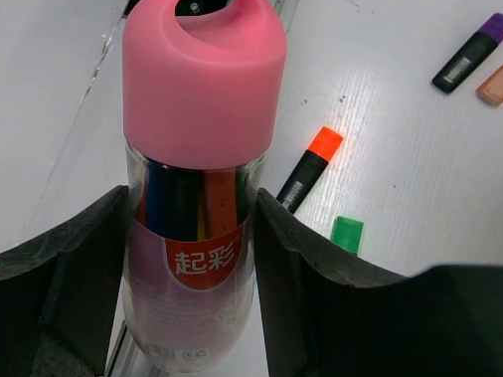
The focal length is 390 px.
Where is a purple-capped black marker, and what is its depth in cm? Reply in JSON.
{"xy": [491, 34], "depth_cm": 41.5}
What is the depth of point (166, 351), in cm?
13.4
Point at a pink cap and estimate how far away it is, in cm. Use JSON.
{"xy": [204, 74], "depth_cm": 8.2}
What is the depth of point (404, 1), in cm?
45.9
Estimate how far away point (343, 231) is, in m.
0.39
